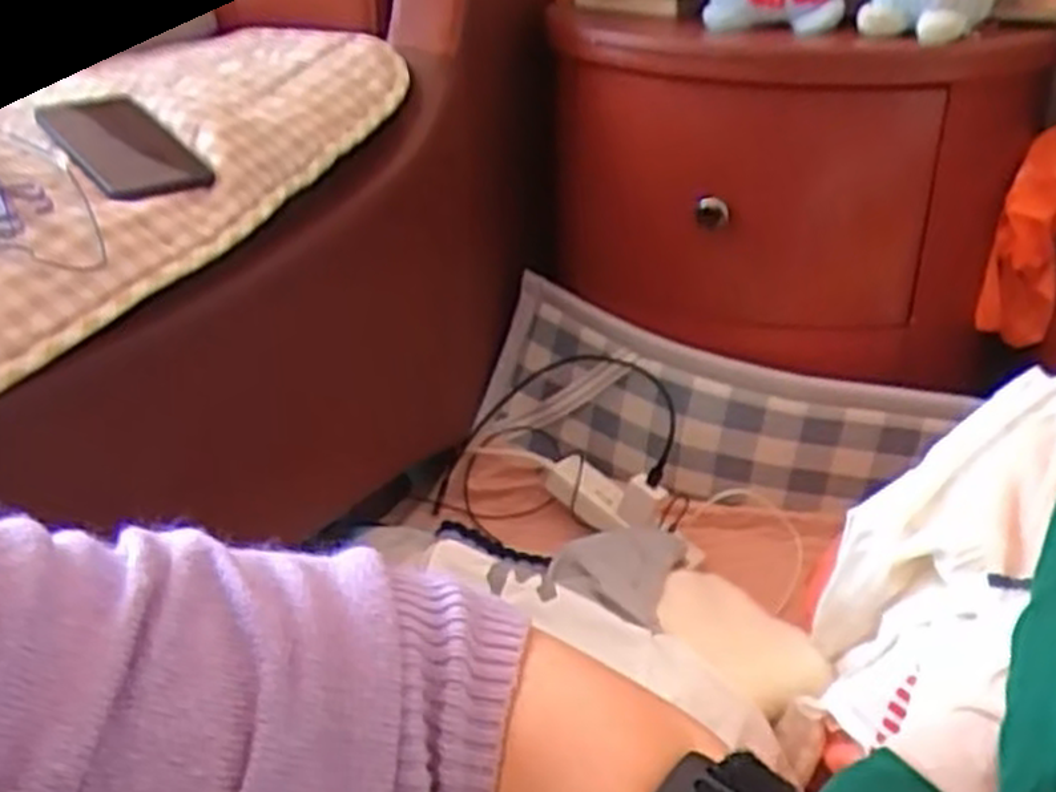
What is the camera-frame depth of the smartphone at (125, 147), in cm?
76.8
